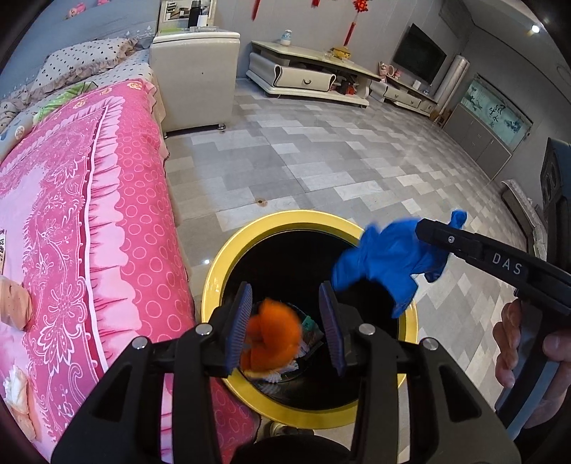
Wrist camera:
From the lens, point (365,289) is about 32.1cm away.
From the lens, point (375,201) is about 112.4cm away.
From the lens, point (206,196) is about 86.6cm away.
From the lens, point (413,99) is about 286.0cm away.
From the lens, point (353,99) is about 197.0cm away.
From the lens, point (259,200) is about 92.5cm away.
The camera is separated from point (461,145) by 303.3cm.
